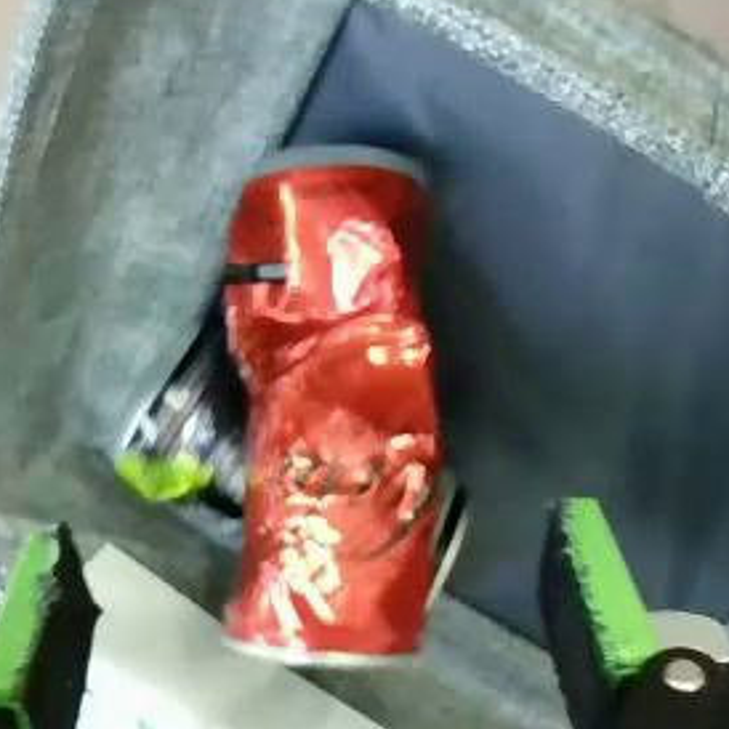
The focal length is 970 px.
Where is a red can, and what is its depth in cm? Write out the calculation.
Location: (328, 227)
Edge pixels: (330, 152), (334, 663)
Size in pixels = sqrt((334 - 330)**2 + (663 - 152)**2) = 511 px
Physical size ~ 12.8 cm
Distance = focal length * physical size / size in pixels = 970 * 12.8 / 511 = 24.3 cm
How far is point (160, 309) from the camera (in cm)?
30.8
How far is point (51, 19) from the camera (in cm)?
18.8
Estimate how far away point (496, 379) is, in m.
0.290
